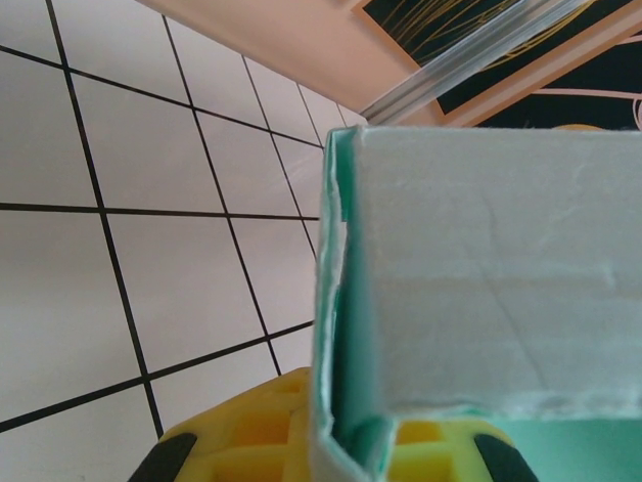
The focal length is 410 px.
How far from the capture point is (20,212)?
0.659 feet

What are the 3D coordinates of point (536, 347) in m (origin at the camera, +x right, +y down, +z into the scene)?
(0.029, 0.014, 0.054)

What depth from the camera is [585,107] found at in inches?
22.88

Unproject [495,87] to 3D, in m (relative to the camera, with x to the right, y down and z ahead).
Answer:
(0.279, -0.245, 0.643)

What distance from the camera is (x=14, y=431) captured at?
0.542 feet

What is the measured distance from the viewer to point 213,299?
0.27 meters

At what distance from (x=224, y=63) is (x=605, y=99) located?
20.77 inches

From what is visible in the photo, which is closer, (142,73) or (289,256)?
(142,73)

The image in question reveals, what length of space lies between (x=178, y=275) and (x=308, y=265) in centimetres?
14.3

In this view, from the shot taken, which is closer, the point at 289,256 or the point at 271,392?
the point at 271,392

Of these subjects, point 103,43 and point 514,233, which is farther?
point 103,43

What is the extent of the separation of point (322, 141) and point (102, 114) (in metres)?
0.29

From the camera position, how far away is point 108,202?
0.24m

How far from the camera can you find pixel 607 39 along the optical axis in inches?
22.21

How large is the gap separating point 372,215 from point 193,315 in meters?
0.22

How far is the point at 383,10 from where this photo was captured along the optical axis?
50.8 cm

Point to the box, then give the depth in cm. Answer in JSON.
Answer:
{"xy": [487, 261], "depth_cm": 5.9}

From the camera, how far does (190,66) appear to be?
0.36 m
